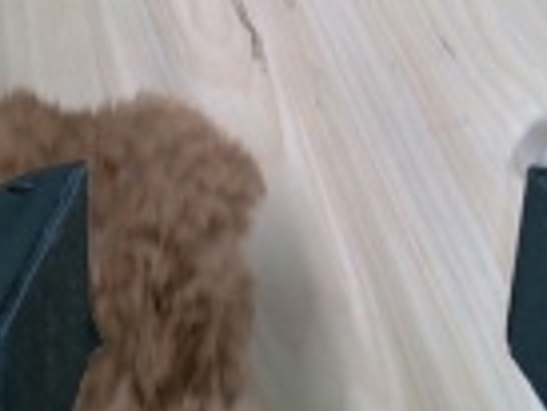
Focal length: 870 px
closer one? pixel (217, 261) / pixel (541, 53)
Answer in a sentence. The nearer to the camera, of pixel (217, 261) and pixel (541, 53), is pixel (217, 261).
i need the depth for the bear at (169, 269)
Roughly is fine. Answer in a sentence. The bear at (169, 269) has a depth from the camera of 0.22 m.
Pixel (237, 329) — depth? Roughly is fine. Answer in a sentence. Pixel (237, 329) appears at a camera distance of 0.24 m.
What's the depth of pixel (153, 165) in this frame? Roughly is fine. Answer in a sentence. In camera coordinates, pixel (153, 165) has a depth of 0.25 m.
Please report the distance between the lens and pixel (209, 125). Roughly is fine. Answer in a sentence. From the viewpoint of this photo, pixel (209, 125) is 0.27 m away.
camera to pixel (477, 237) distance pls
Roughly is fine. Answer in a sentence. Pixel (477, 237) has a depth from the camera of 0.33 m.
Tell me the distance between pixel (177, 205) and the bear at (169, 269). Roughly is fine. Answer in a sentence. As the crow flies, pixel (177, 205) to the bear at (169, 269) is 0.02 m.
does pixel (177, 205) sit further than 0.4 m away from the lens
Write 1 for yes and 0 for no. 0
